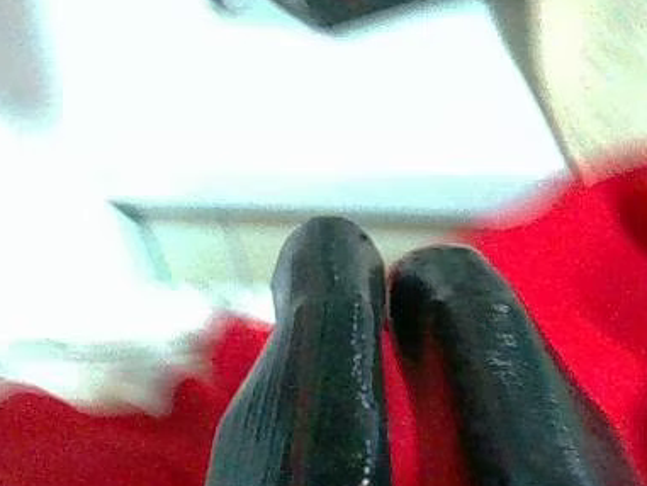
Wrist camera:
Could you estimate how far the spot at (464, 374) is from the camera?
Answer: ~67 millimetres
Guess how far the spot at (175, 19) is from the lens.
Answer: ~394 millimetres
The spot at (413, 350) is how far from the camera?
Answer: ~80 millimetres
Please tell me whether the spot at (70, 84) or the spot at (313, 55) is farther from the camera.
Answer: The spot at (313, 55)
